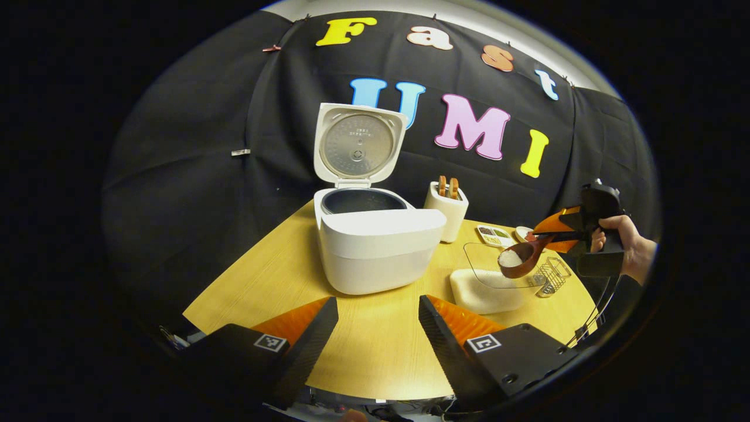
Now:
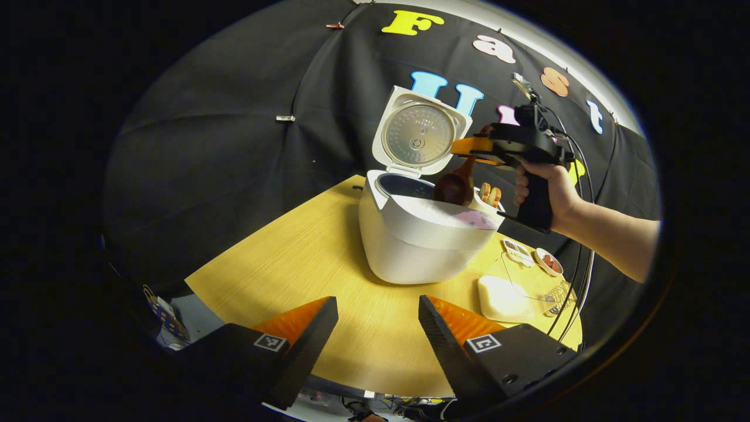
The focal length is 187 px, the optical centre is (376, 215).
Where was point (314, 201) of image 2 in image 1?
[279, 229]
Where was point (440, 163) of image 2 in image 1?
[388, 168]
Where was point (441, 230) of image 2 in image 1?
[379, 239]
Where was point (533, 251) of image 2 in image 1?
[513, 231]
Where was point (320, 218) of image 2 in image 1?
[285, 245]
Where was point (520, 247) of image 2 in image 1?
[498, 230]
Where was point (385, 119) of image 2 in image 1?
[319, 138]
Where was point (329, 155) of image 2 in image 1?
[291, 180]
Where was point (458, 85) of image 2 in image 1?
[398, 84]
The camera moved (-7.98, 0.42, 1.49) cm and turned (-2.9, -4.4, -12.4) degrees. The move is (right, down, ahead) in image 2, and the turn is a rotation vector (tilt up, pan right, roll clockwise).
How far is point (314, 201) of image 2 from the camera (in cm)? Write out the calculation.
In image 1: (279, 229)
Lens distortion: too large to triangulate
Depth: about 53.9 cm
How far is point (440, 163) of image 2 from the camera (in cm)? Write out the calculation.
In image 1: (388, 168)
Lens distortion: too large to triangulate
Depth: about 52.0 cm
